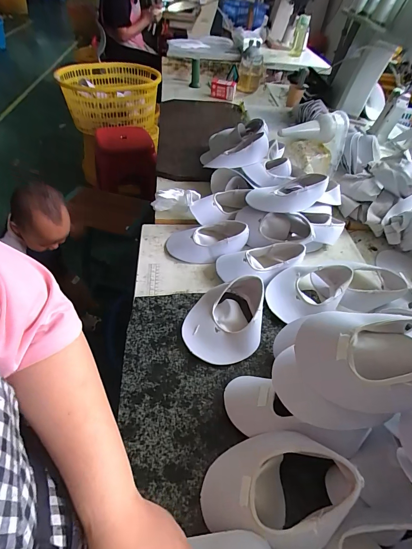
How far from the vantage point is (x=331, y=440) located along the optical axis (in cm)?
38.6

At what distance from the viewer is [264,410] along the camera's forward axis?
0.430 meters

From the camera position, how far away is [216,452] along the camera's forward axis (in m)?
0.426

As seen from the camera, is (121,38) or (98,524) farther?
(121,38)

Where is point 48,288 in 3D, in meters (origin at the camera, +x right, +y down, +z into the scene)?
(-0.156, 0.014, 0.304)

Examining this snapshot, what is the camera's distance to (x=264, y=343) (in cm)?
55.2

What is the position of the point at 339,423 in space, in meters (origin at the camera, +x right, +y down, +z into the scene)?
(0.158, 0.178, 0.366)

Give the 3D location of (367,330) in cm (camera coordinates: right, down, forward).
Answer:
(19.7, 6.8, 37.3)

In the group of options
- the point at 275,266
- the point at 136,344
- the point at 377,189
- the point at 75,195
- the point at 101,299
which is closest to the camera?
the point at 136,344

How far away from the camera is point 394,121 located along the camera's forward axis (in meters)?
1.088

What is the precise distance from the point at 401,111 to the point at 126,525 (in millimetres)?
1360

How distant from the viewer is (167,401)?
47.0 centimetres

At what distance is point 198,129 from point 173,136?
8.4 cm

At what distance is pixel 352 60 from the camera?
116.7 centimetres

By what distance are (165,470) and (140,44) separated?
2.411 metres

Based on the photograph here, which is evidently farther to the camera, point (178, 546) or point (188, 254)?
point (188, 254)

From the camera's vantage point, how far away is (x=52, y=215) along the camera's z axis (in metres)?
0.821

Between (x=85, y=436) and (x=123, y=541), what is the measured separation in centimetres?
9.2

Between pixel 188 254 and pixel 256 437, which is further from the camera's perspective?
pixel 188 254

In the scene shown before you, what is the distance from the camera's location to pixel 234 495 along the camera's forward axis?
0.368 m

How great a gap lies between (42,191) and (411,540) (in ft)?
3.139

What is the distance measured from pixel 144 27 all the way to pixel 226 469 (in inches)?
89.80

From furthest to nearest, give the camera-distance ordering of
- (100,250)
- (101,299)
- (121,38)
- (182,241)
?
(121,38) → (100,250) → (101,299) → (182,241)
